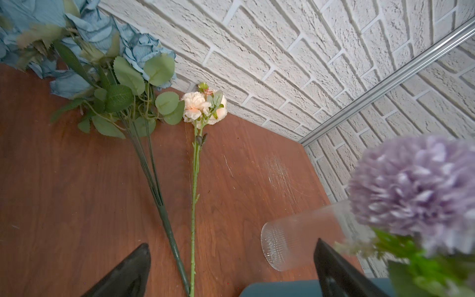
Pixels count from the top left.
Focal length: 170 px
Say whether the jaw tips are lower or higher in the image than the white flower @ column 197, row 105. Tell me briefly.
In the image, the jaw tips appear lower than the white flower @ column 197, row 105.
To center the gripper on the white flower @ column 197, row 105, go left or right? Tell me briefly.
Left, as far as I can tell.
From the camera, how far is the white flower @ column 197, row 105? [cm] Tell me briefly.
34.7 cm.
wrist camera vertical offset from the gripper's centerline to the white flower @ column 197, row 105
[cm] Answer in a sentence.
Shift 1.7 cm up to line up.
